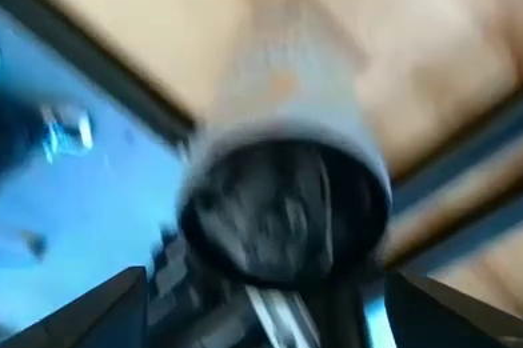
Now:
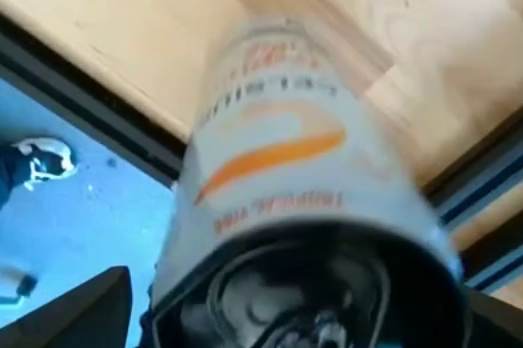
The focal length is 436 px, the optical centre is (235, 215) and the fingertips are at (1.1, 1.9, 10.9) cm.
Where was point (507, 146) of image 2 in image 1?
[465, 140]
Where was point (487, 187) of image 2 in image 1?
[448, 175]
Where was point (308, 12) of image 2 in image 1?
[306, 7]
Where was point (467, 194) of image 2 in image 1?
[431, 179]
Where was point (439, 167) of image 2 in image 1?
[409, 154]
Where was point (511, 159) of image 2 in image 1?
[467, 152]
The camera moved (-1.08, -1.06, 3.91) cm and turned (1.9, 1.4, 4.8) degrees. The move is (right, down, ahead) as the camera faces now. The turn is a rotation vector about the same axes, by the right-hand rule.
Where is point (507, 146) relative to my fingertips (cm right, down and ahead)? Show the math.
Same point in image 1: (465, 140)
Lens distortion: small
With the camera's turn undone = (465, 140) rotated by (-1.9, -1.4, -4.8) degrees = (444, 137)
Parallax in x = 444 - 507 = -63 px
Pixels from centre = 444 - 235 = 209 px
Depth = (focal length × move right - pixels from centre × move ahead) / parallax = (436 × (-1.08) - 209 × 3.91) / (-63) = (-470.88 - 817.19) / (-63) = -1288.07 / (-63) = 20.4 cm
Right of the camera = (x - centre x) × depth / focal length = (507 - 235) × 20.4 / 436 = 12.7 cm
Down from the camera = (y - centre y) × depth / focal length = (146 - 215) × 20.4 / 436 = -3.2 cm
Offset = (right, down, depth) - fingertips = (12.7, -3.2, 20.4) - (1.1, 1.9, 10.9) = (11.6, -5.1, 9.5) cm
Between the fingers? no
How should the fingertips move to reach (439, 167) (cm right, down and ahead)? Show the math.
Same point in image 1: (409, 154)
Lens distortion: small
With the camera's turn undone = (409, 154) rotated by (-1.9, -1.4, -4.8) degrees = (391, 155)
Parallax in x = 391 - 439 = -48 px
Pixels from centre = 391 - 235 = 156 px
Depth = (focal length × move right - pixels from centre × move ahead) / parallax = (436 × (-1.08) - 156 × 3.91) / (-48) = (-470.88 - 609.96) / (-48) = -1080.84 / (-48) = 22.5 cm
Right of the camera = (x - centre x) × depth / focal length = (439 - 235) × 22.5 / 436 = 10.5 cm
Down from the camera = (y - centre y) × depth / focal length = (167 - 215) × 22.5 / 436 = -2.5 cm
Offset = (right, down, depth) - fingertips = (10.5, -2.5, 22.5) - (1.1, 1.9, 10.9) = (9.4, -4.4, 11.6) cm
Between the fingers? no
